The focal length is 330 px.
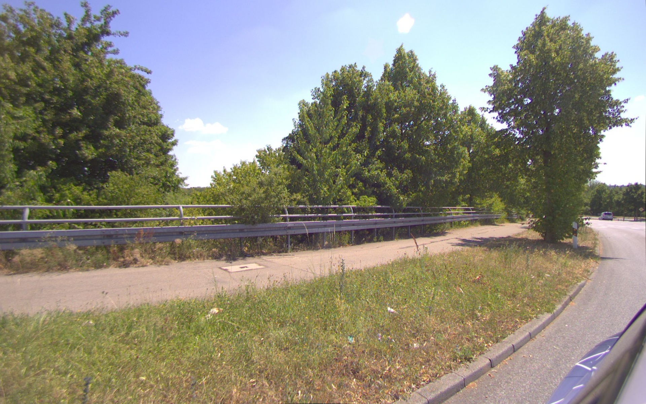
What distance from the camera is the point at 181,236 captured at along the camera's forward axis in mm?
7115

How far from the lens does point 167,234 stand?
7003 millimetres

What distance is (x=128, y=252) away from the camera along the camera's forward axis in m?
6.30

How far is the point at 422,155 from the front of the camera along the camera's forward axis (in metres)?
15.4

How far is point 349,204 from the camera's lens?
34.9 feet

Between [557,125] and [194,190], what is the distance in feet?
38.7

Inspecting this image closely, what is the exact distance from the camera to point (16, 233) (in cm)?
587

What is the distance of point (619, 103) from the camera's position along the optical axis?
11.1 meters

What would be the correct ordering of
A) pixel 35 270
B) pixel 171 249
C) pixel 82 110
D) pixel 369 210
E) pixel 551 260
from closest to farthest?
pixel 35 270 < pixel 171 249 < pixel 551 260 < pixel 82 110 < pixel 369 210

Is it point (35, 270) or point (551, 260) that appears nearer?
point (35, 270)

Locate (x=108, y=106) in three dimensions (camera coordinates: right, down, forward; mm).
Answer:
(-5776, -2418, 9189)

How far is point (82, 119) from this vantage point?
28.2ft

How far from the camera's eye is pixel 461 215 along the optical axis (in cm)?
1857

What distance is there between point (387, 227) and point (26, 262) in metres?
9.90

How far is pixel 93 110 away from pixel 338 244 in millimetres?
7394

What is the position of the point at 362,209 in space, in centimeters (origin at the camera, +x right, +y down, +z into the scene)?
(155, 40, 1176)

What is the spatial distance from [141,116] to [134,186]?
443cm

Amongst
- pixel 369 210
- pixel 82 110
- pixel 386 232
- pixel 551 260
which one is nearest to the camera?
pixel 551 260

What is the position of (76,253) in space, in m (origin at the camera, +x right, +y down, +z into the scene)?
(-4.36, 0.96, 6.01)

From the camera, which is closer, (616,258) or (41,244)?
(41,244)

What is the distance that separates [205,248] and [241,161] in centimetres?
288

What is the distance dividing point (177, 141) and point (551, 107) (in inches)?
555
